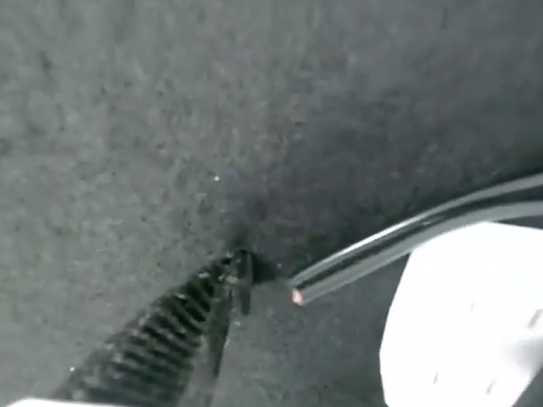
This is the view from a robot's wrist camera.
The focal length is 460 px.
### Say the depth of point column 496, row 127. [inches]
3.4 inches from the camera.

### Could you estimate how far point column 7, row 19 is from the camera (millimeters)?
Maybe 86 millimeters.

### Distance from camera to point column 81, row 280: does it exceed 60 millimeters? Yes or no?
yes

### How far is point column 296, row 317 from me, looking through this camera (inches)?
4.6 inches.

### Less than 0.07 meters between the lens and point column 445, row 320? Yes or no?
no

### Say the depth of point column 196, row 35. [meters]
Its depth is about 0.083 meters.

